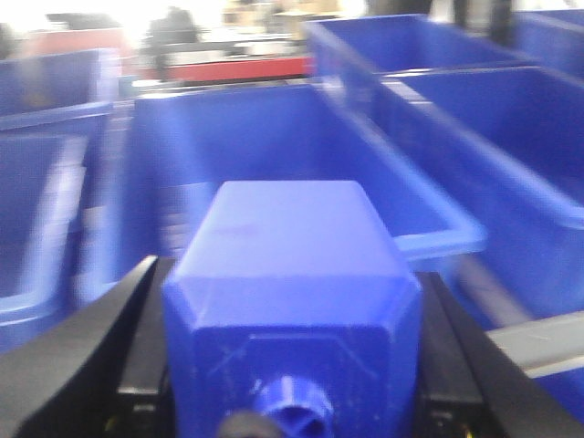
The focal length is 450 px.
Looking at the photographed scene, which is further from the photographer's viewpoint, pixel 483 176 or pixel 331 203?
pixel 483 176

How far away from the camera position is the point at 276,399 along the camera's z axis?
0.07 meters

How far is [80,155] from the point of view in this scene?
2.065 feet

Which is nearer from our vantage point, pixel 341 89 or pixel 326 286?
pixel 326 286

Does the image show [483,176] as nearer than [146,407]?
No

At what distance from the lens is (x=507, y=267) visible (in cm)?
53.4

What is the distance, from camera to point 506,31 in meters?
1.23

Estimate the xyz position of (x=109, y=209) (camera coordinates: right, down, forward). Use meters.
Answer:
(-0.172, 0.009, 0.457)

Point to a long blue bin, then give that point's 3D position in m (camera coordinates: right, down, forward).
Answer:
(275, 137), at (-0.009, -0.113, 0.805)

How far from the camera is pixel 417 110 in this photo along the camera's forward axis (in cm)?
68.9

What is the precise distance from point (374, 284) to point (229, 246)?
0.094ft

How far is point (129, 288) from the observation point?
0.10 m

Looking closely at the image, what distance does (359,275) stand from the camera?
7.7 cm

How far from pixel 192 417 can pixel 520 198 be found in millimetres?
516

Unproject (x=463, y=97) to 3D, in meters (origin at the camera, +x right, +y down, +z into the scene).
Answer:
(0.348, -0.197, 0.863)

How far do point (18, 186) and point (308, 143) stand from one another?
0.46 meters

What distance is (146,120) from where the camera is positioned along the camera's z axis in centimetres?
73.9
